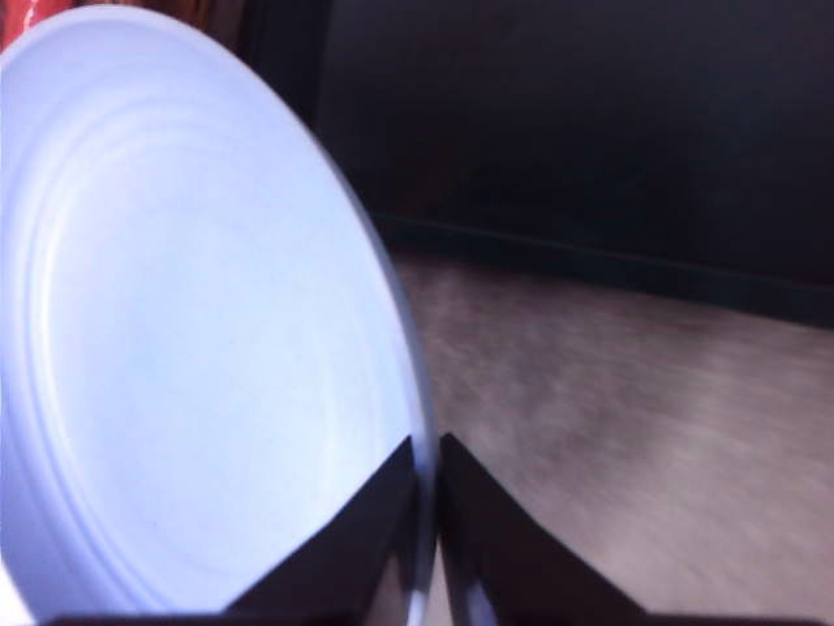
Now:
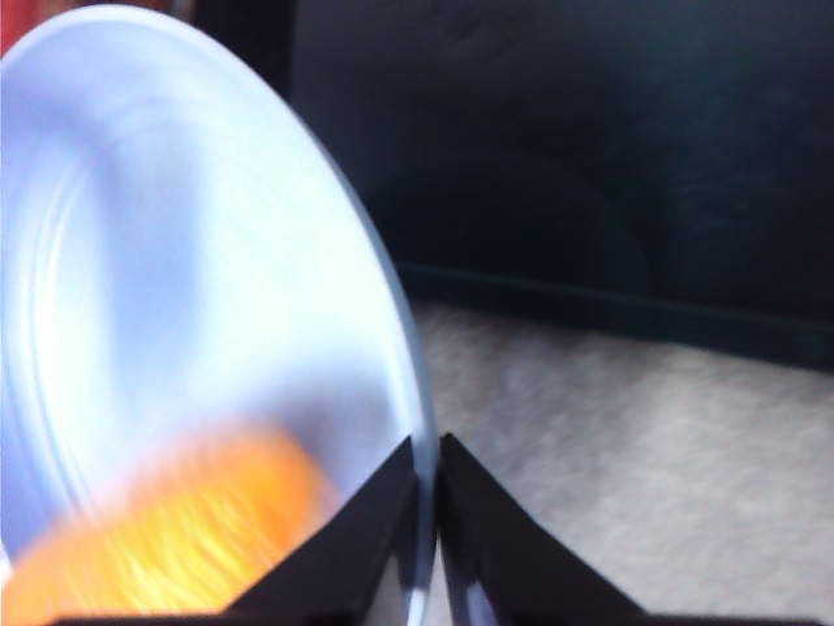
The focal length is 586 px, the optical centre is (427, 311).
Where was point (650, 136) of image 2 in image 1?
[687, 123]
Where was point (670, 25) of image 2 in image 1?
[712, 29]
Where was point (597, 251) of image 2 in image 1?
[629, 222]
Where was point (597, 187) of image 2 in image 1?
[634, 165]
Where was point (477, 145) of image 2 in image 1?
[524, 121]
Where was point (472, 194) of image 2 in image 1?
[514, 166]
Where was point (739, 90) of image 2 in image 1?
[769, 90]
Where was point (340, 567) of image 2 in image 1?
on the gripper
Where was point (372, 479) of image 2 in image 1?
on the gripper
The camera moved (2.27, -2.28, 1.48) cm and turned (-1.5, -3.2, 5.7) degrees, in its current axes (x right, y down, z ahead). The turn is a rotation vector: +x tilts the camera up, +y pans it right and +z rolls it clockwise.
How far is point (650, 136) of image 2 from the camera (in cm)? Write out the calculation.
Match in image 1: (687, 123)
Lens distortion: small
Corrected for the turn = (687, 123) rotated by (1.5, 3.2, -5.7) degrees = (708, 73)
Shift in y = 73 - 136 = -63 px
Pixels from centre = 73 - 311 = -238 px
Depth = (focal length · move down - pixels from centre · move ahead) / shift = (586 · (-2.28) - (-238) · 1.48) / (-63) = (-1336.08 - (-352.24)) / (-63) = -983.84 / (-63) = 15.6 cm
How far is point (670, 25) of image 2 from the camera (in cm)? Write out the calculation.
Match in image 1: (712, 29)
Lens distortion: small
Corrected for the turn = (712, 29) rotated by (1.5, 3.2, -5.7) degrees = (726, -28)
Shift in x = 726 - 670 = 56 px
Pixels from centre = 726 - 427 = 299 px
Depth = (focal length · move right - pixels from centre · move ahead) / shift = (586 · 2.27 - 299 · 1.48) / 56 = (1330.22 - 442.52) / 56 = 887.7 / 56 = 15.9 cm
